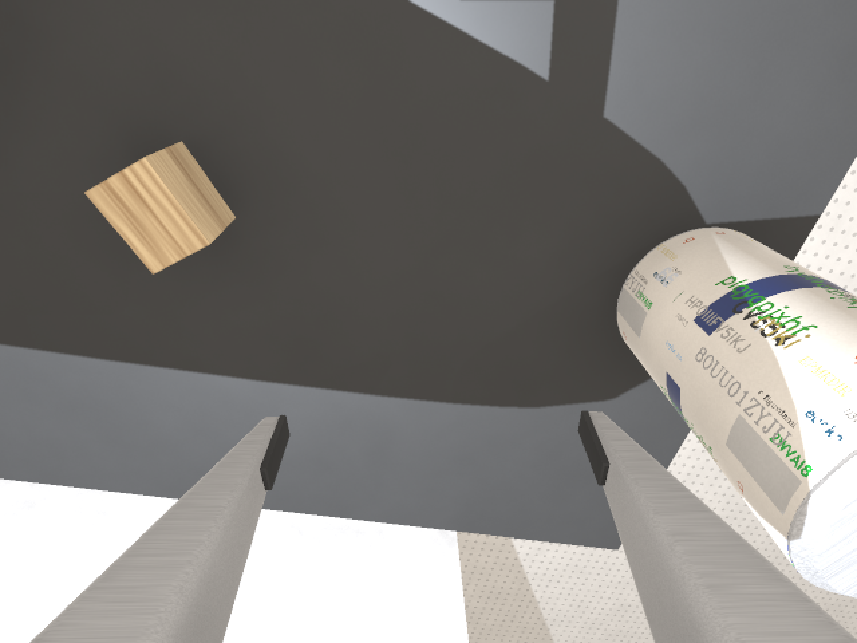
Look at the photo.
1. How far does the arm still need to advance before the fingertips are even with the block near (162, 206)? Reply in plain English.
The block near (162, 206) is 5.8 centimetres ahead.
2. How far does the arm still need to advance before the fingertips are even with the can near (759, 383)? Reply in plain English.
The can near (759, 383) is 0.8 centimetres ahead.
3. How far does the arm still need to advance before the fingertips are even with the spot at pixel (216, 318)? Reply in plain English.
The spot at pixel (216, 318) is 8.7 centimetres ahead.
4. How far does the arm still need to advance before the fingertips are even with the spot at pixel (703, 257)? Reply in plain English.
The spot at pixel (703, 257) is 6.9 centimetres ahead.
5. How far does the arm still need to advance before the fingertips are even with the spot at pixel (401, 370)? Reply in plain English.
The spot at pixel (401, 370) is 9.0 centimetres ahead.
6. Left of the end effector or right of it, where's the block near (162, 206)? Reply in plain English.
Left, no doubt.
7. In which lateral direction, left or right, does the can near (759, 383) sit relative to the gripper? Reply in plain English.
For the can near (759, 383), it's right.
